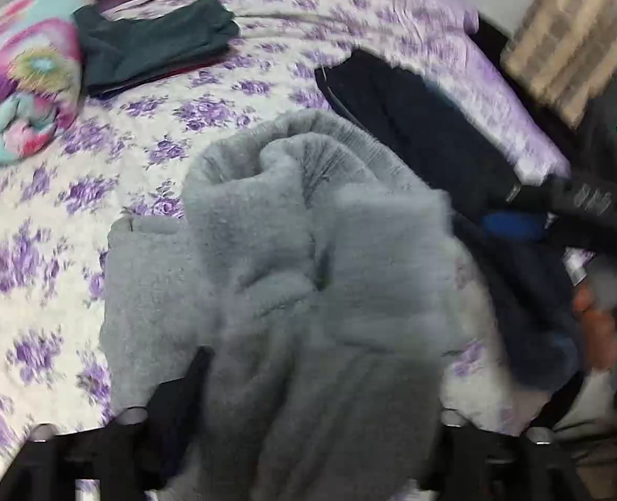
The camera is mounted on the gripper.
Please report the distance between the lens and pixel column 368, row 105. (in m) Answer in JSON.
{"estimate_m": 0.439}
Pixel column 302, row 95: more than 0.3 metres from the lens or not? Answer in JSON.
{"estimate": true}
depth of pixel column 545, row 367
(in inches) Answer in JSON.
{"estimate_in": 11.5}
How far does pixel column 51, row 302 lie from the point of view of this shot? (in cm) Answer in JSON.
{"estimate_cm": 20.0}
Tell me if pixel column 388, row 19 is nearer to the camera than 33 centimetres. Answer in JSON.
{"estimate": false}
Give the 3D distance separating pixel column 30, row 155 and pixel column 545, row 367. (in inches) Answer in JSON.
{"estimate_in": 25.5}
